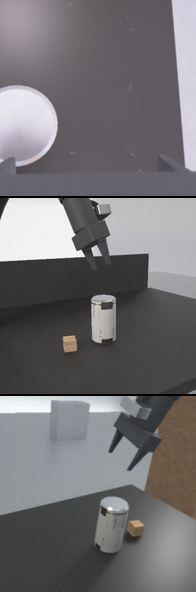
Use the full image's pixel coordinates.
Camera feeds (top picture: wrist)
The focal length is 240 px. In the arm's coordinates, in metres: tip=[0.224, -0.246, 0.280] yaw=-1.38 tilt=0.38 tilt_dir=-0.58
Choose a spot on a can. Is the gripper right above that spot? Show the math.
Can: at (15, 125)
Where the gripper would land: (44, 144)
Error right in the picture ~ -0.034 m
Error up in the picture ~ 0.022 m
Picture right, in the arm's axes = (cos(yaw), sin(yaw)) = (cos(-1.38), sin(-1.38)) = (0.190, -0.982)
Picture up, in the arm's axes = (-sin(yaw), cos(yaw)) = (0.982, 0.190)
Move = error right * picture right + error up * picture up = -0.034 * (0.190, -0.982) + 0.022 * (0.982, 0.190) = (0.015, 0.038) m
Target = tip + move = (0.224, -0.246) + (0.015, 0.038) = (0.239, -0.208) m
Length of the move = sqrt(0.015**2 + 0.038**2) = 0.041 m
Lined up (within 0.02 m)? 0.041 >= 0.02, so no
